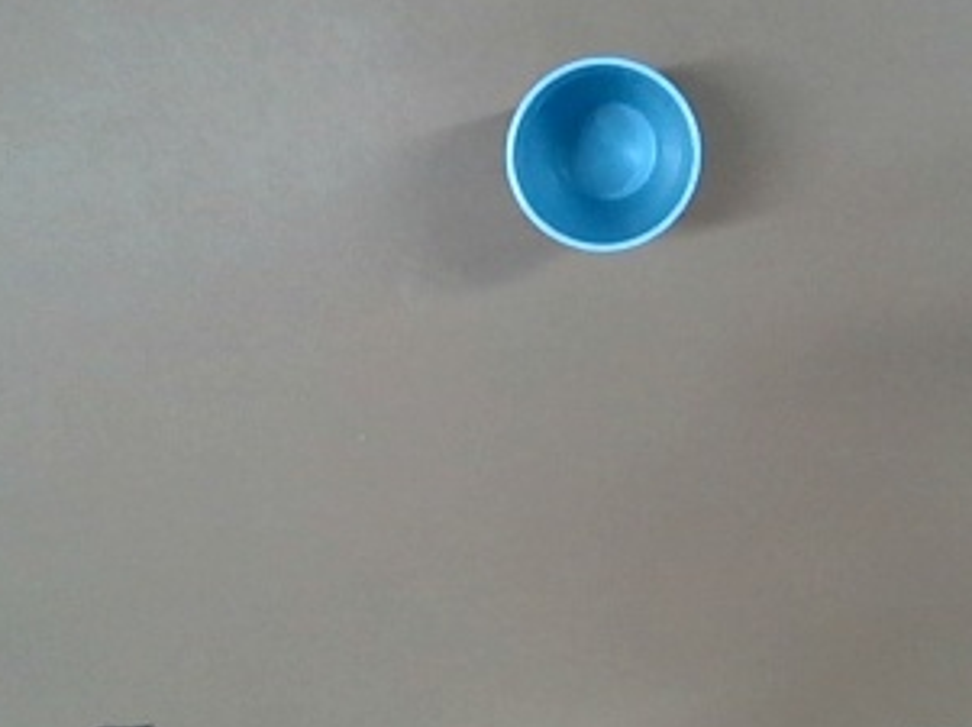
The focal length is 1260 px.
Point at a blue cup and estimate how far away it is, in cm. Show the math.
Position in the image: (602, 147)
Edges: (508, 155), (699, 155)
Apparent size = 699 - 508 = 191 px
True size: about 8.7 cm
Distance from the camera = focal length * true size / apparent size = 1260 * 8.7 / 191 = 57.4 cm
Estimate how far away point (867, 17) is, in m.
0.596
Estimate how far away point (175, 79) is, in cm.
60.2
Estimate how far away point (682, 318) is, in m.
0.620
